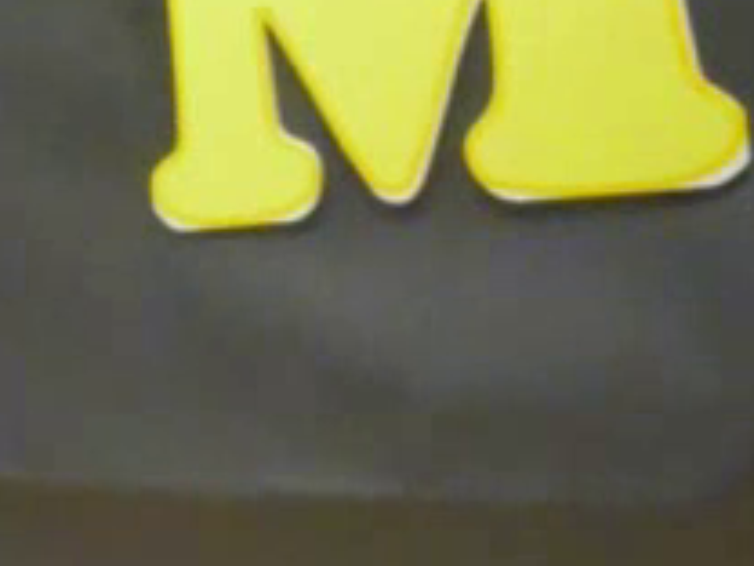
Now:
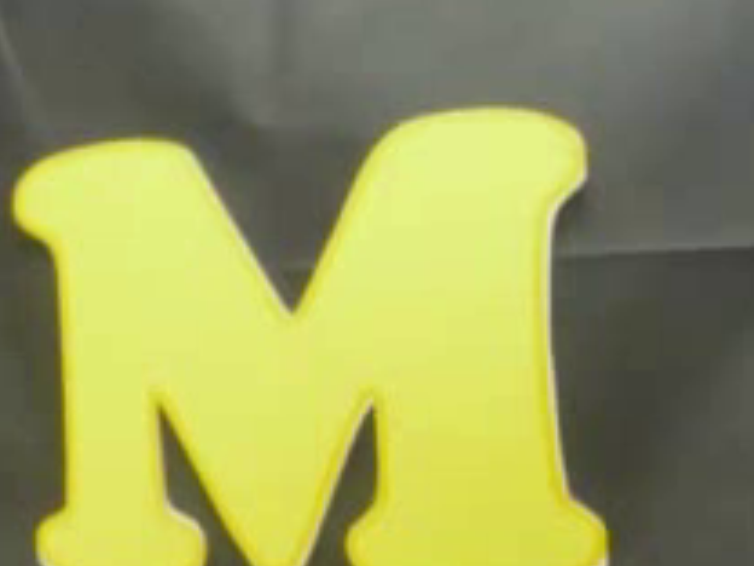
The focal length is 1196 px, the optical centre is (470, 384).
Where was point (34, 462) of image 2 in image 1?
[145, 106]
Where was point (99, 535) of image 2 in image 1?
[213, 172]
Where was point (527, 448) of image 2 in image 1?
[653, 24]
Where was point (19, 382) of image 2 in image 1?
[128, 28]
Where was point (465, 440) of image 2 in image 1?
[586, 21]
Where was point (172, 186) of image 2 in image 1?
out of view
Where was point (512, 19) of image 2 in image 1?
out of view
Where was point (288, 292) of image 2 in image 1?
out of view
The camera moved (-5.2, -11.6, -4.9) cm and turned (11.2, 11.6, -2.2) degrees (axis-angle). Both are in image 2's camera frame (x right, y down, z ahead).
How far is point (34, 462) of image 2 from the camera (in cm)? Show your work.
Match in image 1: (145, 106)
Lens distortion: too large to triangulate
Depth by eye ~ 69.3 cm
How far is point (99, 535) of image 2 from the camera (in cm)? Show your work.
Match in image 1: (213, 172)
Lens distortion: too large to triangulate
Depth by eye ~ 68.4 cm
